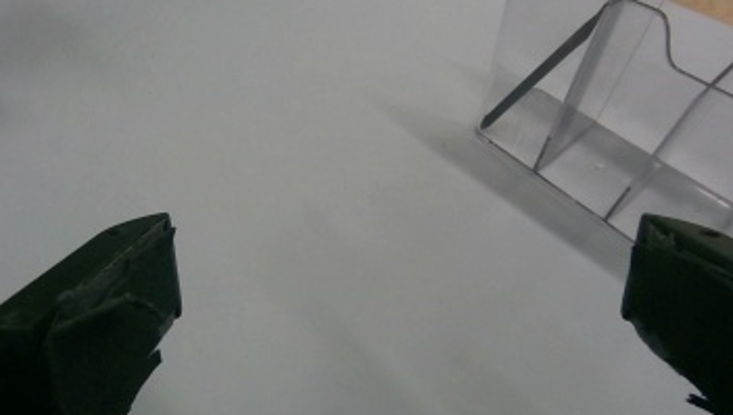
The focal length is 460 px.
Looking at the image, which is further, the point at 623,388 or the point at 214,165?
the point at 214,165

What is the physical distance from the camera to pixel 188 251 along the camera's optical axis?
0.713 feet

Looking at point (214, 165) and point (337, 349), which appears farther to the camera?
point (214, 165)

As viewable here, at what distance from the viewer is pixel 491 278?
20.8 centimetres

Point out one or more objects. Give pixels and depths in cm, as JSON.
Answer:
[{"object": "stick", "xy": [569, 46], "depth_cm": 18.2}, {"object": "organizer", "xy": [635, 92], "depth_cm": 17.4}]

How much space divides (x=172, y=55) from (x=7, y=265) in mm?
165

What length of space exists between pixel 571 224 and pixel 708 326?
0.523ft

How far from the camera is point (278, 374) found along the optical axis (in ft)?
0.604

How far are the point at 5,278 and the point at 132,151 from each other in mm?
88

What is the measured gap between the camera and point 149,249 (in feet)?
0.253

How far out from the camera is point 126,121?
10.56 inches

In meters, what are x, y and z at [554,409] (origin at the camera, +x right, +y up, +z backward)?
(0.073, -0.078, -0.176)

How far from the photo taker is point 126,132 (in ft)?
0.863

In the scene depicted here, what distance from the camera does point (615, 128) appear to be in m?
0.193

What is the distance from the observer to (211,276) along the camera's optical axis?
0.687 ft

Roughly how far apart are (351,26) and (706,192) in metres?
0.236

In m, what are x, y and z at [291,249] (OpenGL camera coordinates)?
(-0.036, -0.020, -0.218)
